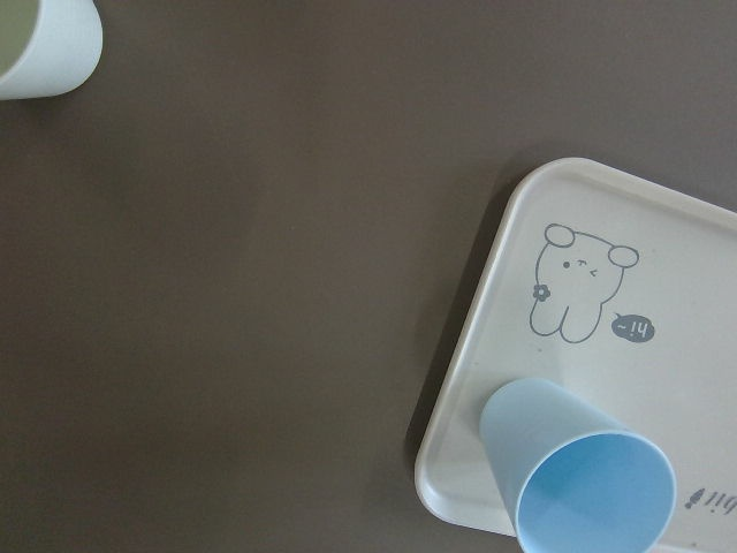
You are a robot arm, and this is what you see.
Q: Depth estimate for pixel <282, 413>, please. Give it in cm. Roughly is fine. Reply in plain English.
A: Pixel <282, 413> sits 30 cm from the camera.
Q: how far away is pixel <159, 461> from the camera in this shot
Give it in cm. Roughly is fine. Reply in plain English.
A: In camera coordinates, pixel <159, 461> has a depth of 30 cm.
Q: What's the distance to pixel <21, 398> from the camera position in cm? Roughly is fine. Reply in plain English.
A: From the viewpoint of this photo, pixel <21, 398> is 28 cm away.
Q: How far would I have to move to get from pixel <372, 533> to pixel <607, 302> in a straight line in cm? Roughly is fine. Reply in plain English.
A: The vector from pixel <372, 533> to pixel <607, 302> has a length of 20 cm.
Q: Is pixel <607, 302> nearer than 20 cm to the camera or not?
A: Nope.
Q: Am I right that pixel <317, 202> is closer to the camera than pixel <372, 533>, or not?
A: Yep.
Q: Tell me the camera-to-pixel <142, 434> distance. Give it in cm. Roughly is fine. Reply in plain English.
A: In this image, the depth of pixel <142, 434> is roughly 29 cm.
